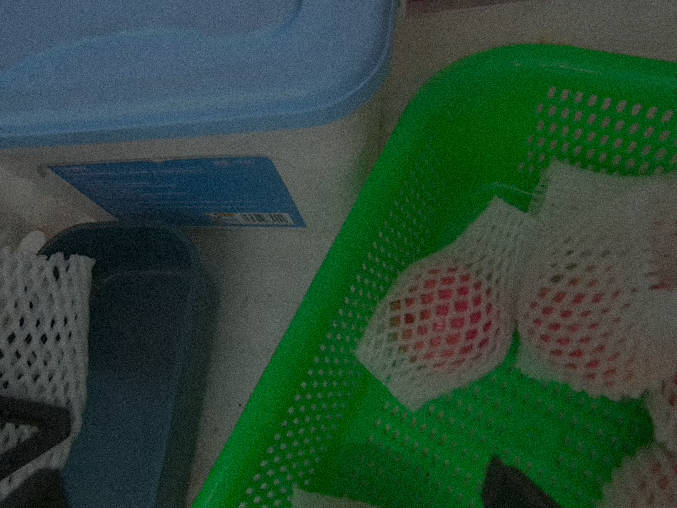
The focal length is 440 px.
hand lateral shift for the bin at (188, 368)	6.1 cm to the left.
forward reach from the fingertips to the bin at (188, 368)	16.4 cm.
